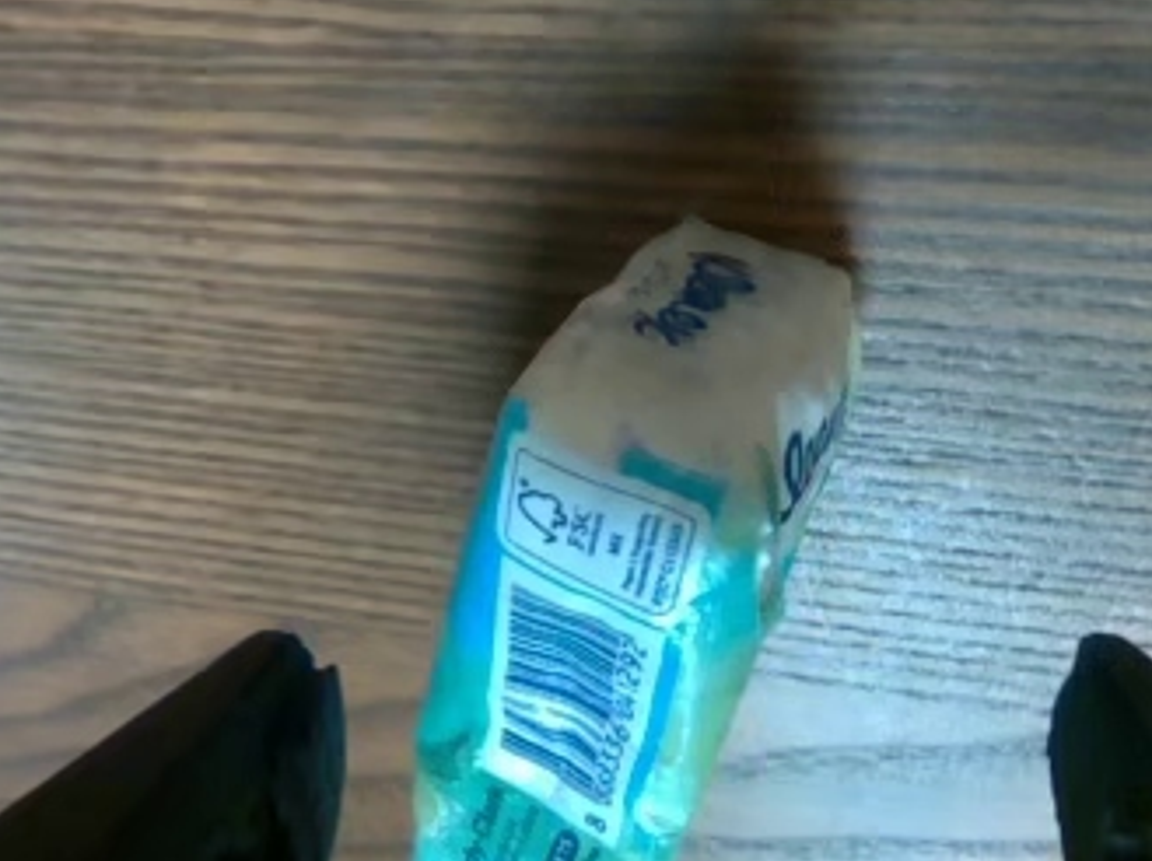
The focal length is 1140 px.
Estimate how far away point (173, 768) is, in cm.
6.9
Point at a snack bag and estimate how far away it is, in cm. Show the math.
Pixel: (674, 414)
Edges: (466, 543), (760, 638)
Apparent span = sqrt((760 - 466)^2 + (638 - 543)^2) = 309 px
Actual span: about 2.8 cm
Depth = focal length * actual span / apparent span = 1140 * 2.8 / 309 = 10.3 cm
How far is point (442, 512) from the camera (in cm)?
16.5
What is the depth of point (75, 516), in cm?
18.1
